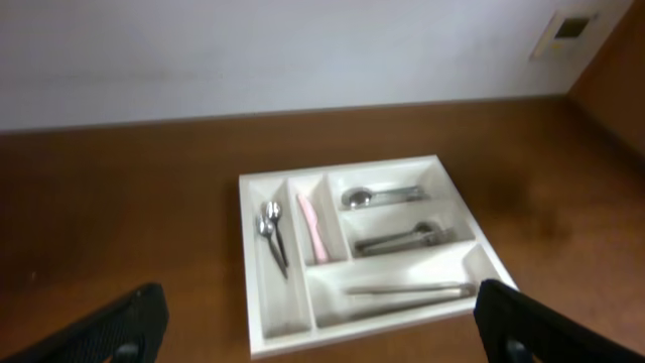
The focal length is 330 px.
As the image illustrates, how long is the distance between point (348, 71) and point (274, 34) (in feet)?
0.677

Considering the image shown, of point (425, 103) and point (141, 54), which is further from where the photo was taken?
point (425, 103)

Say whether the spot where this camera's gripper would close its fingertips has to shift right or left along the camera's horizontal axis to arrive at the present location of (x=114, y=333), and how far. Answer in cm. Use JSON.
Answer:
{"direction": "left", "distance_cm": 4.6}

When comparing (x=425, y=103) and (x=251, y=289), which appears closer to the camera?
(x=251, y=289)

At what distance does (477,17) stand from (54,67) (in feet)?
3.162

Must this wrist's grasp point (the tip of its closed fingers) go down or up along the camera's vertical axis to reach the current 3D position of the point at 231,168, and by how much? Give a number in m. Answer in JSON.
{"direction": "up", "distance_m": 0.064}

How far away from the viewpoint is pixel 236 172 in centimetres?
72.7

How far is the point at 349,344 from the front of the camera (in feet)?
1.670

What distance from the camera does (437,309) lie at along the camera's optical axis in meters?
0.510

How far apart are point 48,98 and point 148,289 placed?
0.881 metres

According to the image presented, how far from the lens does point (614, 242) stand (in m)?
0.676

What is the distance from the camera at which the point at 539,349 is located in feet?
0.226

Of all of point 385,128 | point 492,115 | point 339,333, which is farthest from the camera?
point 492,115

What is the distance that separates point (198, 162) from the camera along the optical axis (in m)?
0.737

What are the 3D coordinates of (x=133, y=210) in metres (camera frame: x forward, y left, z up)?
(0.644, 0.377, -0.055)

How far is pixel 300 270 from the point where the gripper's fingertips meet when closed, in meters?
0.466

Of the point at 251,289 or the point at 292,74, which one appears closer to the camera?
the point at 251,289

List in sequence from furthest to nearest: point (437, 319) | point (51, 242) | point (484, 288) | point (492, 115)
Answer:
point (492, 115) → point (51, 242) → point (437, 319) → point (484, 288)

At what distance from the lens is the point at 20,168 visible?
27.13 inches

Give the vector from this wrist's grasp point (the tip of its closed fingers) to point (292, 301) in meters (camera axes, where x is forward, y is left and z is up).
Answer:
(0.450, 0.051, -0.166)

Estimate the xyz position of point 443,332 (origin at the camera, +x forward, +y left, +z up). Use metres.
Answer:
(0.531, -0.196, -0.244)

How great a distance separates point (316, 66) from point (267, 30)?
14.6cm

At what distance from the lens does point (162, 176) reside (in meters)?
0.703

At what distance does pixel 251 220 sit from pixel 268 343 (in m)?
0.214

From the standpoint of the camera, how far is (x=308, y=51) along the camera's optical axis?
777 millimetres

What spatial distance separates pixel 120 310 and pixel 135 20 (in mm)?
755

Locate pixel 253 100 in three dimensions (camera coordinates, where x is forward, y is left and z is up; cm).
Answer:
(83.8, 18.1, 21.0)
